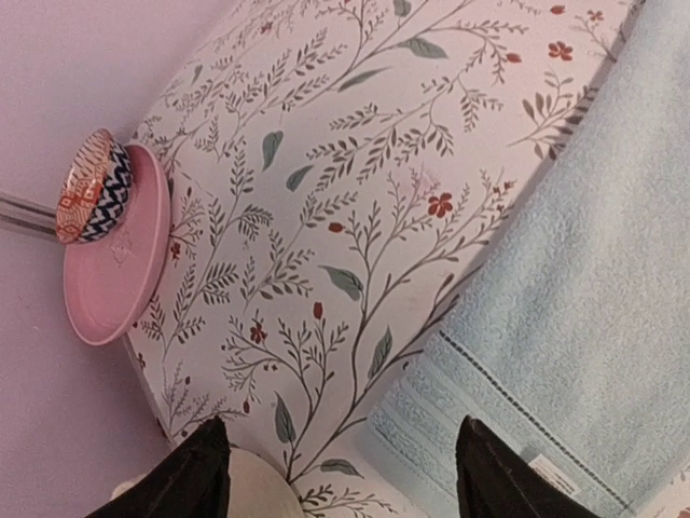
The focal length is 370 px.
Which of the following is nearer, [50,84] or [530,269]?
[530,269]

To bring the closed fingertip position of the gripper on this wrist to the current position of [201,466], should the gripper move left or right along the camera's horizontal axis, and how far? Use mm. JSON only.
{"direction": "left", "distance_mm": 33}

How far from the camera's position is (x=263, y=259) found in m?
0.241

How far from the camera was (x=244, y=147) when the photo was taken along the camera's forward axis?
0.272 meters

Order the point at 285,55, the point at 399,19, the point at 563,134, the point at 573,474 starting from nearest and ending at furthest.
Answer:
the point at 573,474, the point at 563,134, the point at 399,19, the point at 285,55

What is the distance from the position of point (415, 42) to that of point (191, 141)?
0.696ft

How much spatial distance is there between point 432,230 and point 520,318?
0.215 feet

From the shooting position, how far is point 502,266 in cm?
17.2

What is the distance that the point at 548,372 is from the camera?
5.96 inches

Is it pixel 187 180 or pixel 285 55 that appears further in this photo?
pixel 187 180

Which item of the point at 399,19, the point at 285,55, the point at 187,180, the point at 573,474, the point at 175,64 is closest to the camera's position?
the point at 573,474

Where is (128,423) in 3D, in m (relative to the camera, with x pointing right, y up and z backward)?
(-0.203, -0.161, -0.285)

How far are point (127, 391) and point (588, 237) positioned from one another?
39.1cm

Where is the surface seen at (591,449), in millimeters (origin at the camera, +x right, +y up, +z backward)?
(121, -94, -132)

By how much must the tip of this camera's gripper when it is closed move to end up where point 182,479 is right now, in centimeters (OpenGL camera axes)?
(-3.4, 0.4, 3.1)

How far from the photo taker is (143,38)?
31.8 cm

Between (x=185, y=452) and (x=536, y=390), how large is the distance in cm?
15.4

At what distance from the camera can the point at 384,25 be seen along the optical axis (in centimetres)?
23.7

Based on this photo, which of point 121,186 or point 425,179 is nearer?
point 425,179

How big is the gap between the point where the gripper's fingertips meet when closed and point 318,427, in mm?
118

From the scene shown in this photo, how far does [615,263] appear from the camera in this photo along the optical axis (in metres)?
0.146

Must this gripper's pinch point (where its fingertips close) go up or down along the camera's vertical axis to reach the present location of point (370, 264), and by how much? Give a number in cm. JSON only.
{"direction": "up", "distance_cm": 4.6}

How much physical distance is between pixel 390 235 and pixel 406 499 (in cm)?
14.7

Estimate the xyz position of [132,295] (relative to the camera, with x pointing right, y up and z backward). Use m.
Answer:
(-0.191, -0.038, -0.298)

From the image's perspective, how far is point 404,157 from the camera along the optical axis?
0.209 m

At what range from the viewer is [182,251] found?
0.282m

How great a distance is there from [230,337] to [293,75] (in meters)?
0.203
